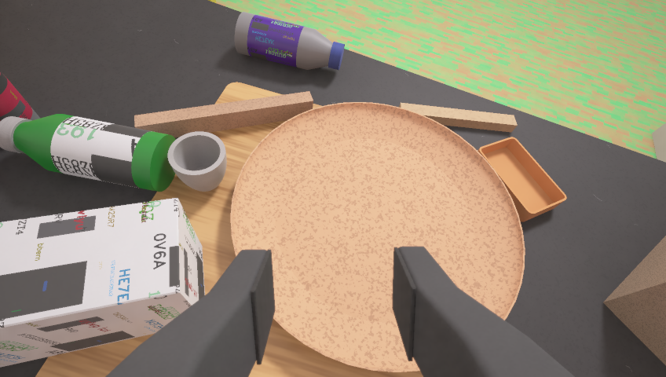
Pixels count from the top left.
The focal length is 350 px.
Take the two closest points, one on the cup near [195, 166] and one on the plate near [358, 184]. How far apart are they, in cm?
roughly 1.3 cm
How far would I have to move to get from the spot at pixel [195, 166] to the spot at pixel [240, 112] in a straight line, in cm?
roughly 7.0 cm
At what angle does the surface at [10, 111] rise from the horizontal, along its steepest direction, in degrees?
roughly 90 degrees
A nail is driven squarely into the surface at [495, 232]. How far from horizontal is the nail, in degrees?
roughly 69 degrees
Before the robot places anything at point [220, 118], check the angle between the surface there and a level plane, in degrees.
roughly 89 degrees
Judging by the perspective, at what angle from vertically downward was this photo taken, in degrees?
roughly 33 degrees
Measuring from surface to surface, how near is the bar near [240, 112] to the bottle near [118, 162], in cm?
roughly 0.9 cm
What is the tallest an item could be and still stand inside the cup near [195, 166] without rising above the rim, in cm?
roughly 3.7 cm
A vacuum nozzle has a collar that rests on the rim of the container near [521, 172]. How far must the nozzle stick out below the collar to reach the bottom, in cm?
roughly 1.6 cm
